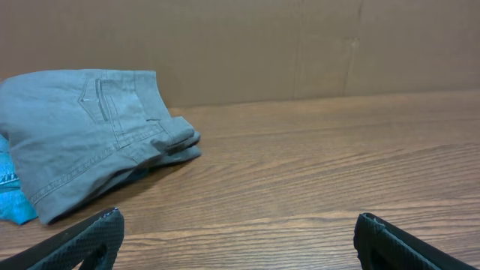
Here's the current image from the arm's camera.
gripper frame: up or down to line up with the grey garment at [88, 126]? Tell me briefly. Shift down.
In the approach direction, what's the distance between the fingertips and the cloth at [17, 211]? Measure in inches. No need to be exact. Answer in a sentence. Depth-wise, along the approach, the cloth at [17, 211] lies in front of the fingers by 6in.
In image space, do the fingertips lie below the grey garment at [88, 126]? Yes.
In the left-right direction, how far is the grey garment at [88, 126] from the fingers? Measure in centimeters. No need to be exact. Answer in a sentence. Seen from the wrist camera, the grey garment at [88, 126] is offset from the fingertips by 20cm to the left.
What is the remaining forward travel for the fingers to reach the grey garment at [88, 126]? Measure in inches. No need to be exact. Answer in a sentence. The axial distance from the jaws to the grey garment at [88, 126] is 9in.
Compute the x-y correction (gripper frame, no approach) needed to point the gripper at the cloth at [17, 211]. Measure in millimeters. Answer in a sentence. It's 279mm to the left and 146mm down in the gripper's frame.
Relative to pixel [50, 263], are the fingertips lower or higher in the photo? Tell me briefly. The fingertips are higher in the photo.
